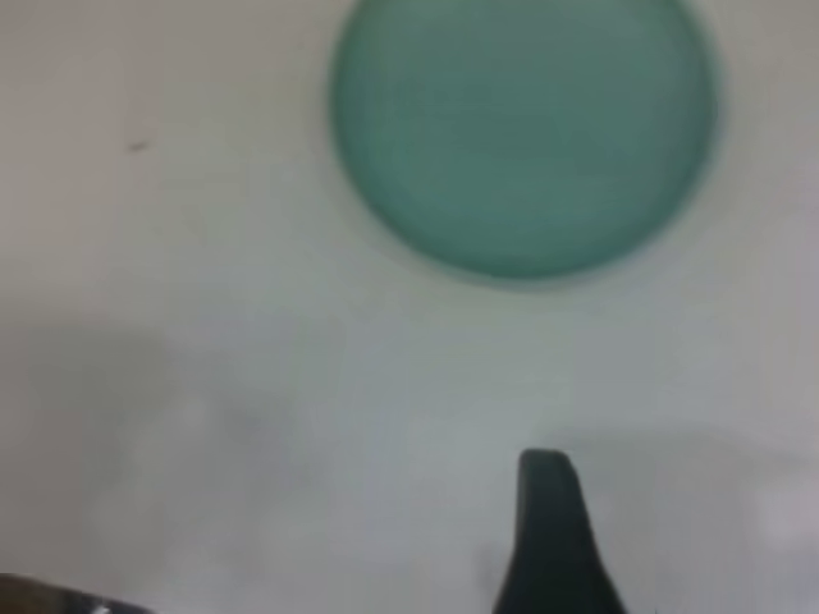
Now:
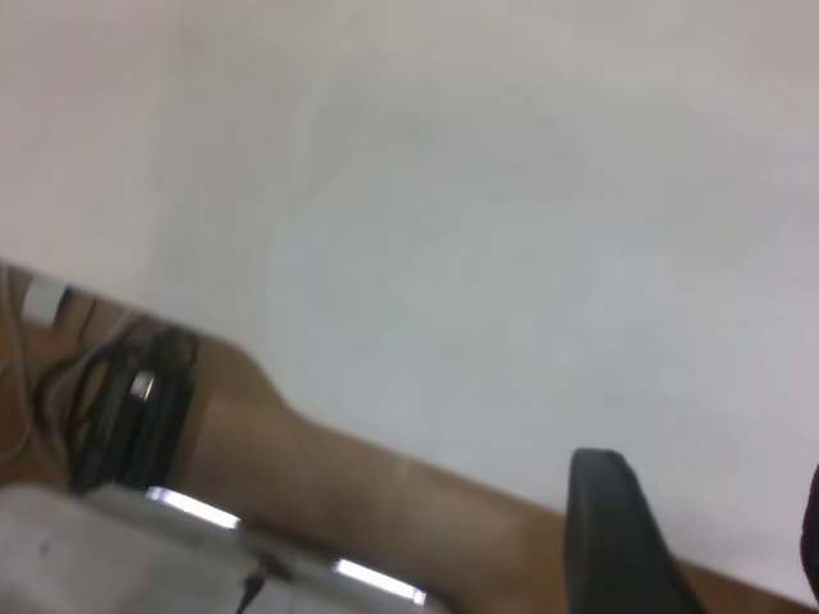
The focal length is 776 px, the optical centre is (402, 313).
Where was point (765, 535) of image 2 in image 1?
out of view
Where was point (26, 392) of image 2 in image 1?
out of view
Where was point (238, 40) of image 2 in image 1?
[110, 272]
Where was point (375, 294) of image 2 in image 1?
[285, 534]
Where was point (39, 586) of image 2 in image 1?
out of view
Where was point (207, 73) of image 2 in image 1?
[82, 311]
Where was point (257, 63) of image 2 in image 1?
[133, 294]
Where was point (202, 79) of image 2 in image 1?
[78, 319]
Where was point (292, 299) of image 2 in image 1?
[199, 551]
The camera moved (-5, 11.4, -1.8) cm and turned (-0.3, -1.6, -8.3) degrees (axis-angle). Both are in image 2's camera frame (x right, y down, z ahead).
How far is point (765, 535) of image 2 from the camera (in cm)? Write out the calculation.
Same point in image 1: out of view, so can't triangulate
Depth ≈ 38.2 cm
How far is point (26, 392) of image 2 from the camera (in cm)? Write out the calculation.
Same point in image 1: out of view, so can't triangulate
Depth ≈ 141.0 cm
